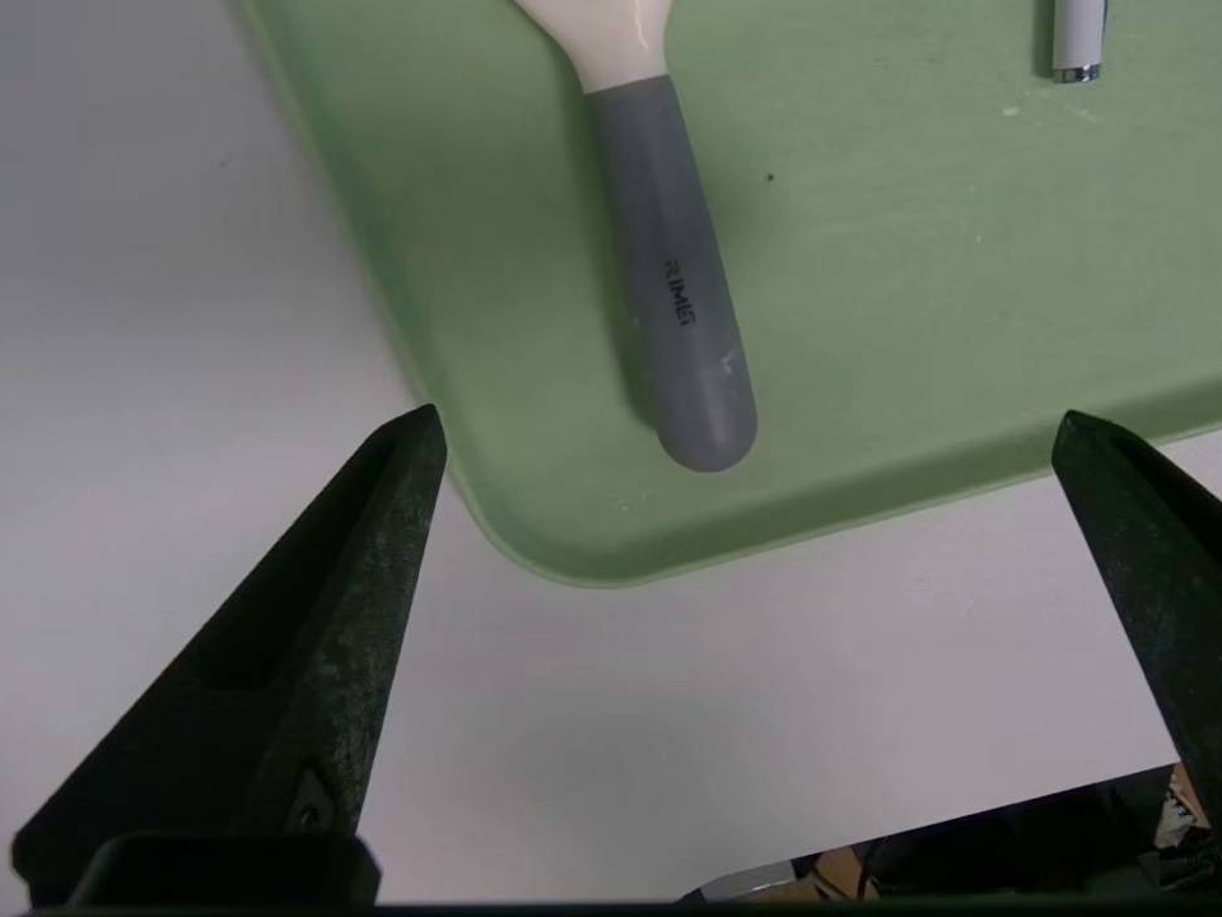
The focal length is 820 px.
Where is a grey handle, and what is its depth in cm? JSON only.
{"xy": [680, 303], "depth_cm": 16.7}
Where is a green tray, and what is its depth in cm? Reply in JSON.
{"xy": [1172, 246], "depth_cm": 19.1}
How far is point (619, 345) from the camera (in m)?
0.192
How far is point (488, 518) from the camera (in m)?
0.204
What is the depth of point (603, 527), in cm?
21.4
